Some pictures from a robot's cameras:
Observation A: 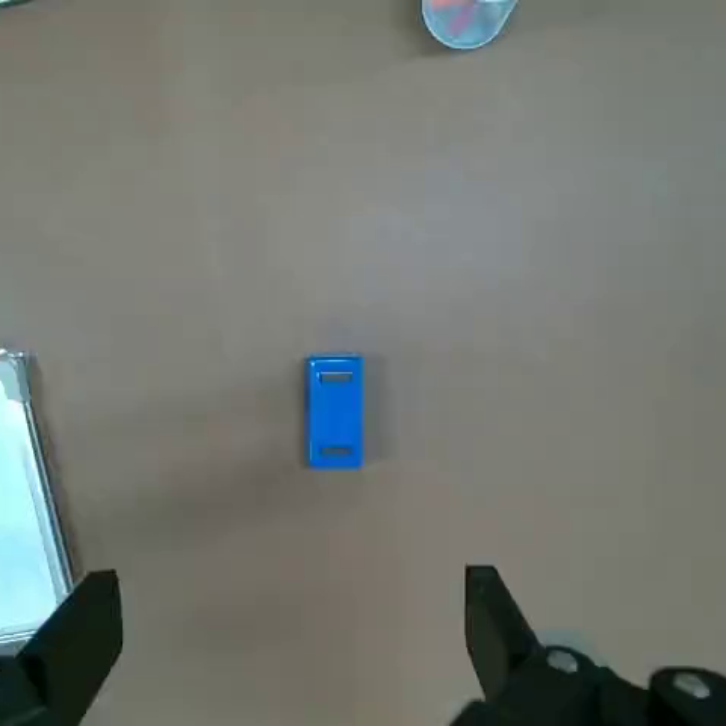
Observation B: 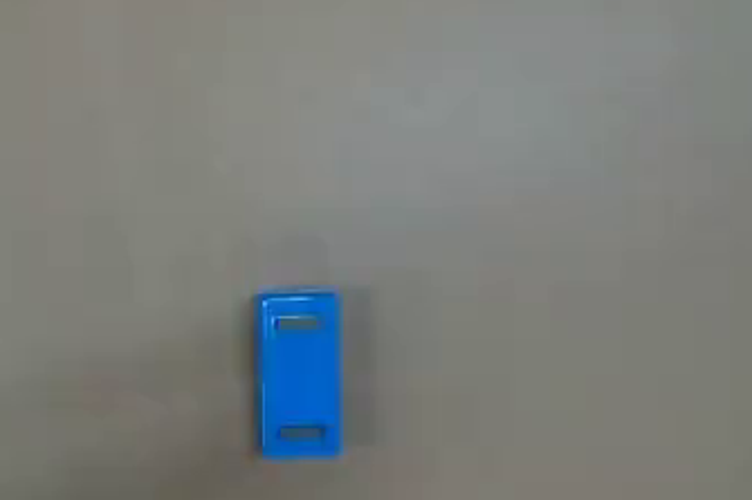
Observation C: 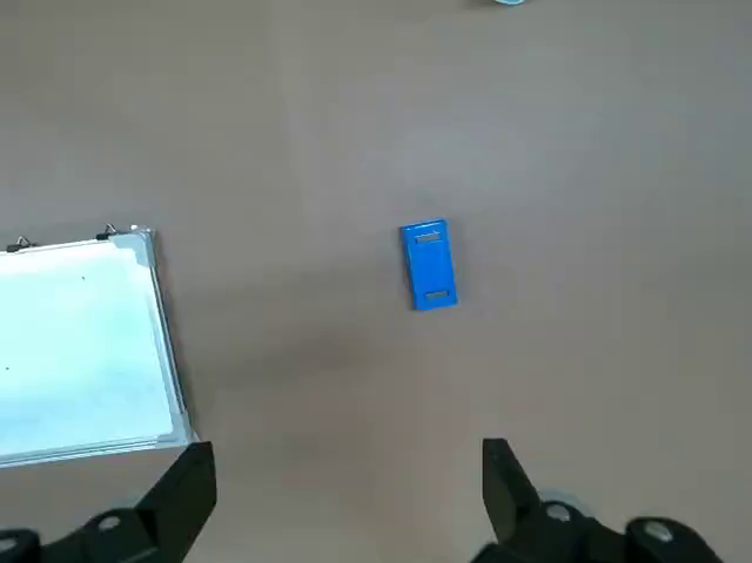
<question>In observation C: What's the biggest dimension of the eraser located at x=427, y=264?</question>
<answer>110 mm</answer>
